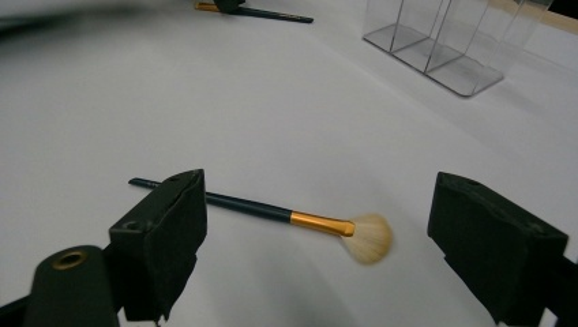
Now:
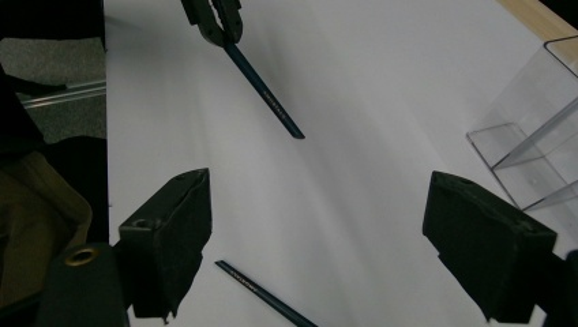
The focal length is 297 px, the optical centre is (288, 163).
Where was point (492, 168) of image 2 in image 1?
[391, 52]
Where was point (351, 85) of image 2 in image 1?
[251, 29]
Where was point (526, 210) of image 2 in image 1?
[428, 70]
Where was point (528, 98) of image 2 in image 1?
out of view
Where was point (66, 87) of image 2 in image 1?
out of view
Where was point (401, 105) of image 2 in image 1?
[300, 32]
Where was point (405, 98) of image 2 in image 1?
[303, 27]
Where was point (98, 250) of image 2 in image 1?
on the gripper
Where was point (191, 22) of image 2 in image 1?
moved
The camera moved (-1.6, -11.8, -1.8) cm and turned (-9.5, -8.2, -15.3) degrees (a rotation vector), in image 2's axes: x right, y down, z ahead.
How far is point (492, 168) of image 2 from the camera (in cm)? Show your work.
Same point in image 1: (391, 52)
Lens distortion: small
With the camera's turn undone = (391, 52) rotated by (9.5, 8.2, 15.3) degrees = (489, 25)
Shift in y = 25 - 168 = -143 px
Pixels from centre = 25 - 163 = -138 px
Depth = (focal length * move down - pixels from centre * move ahead) / shift = (297 * (-11.8) - (-138) * (-1.8)) / (-143) = (-3504.6 - 248.4) / (-143) = -3753 / (-143) = 26.2 cm
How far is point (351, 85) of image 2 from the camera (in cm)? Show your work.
Same point in image 1: (251, 29)
Lens distortion: small
With the camera's turn undone = (251, 29) rotated by (9.5, 8.2, 15.3) degrees = (339, -35)
Shift in y = -35 - 85 = -120 px
Pixels from centre = -35 - 163 = -198 px
Depth = (focal length * move down - pixels from centre * move ahead) / shift = (297 * (-11.8) - (-198) * (-1.8)) / (-120) = (-3504.6 - 356.4) / (-120) = -3861 / (-120) = 32.2 cm
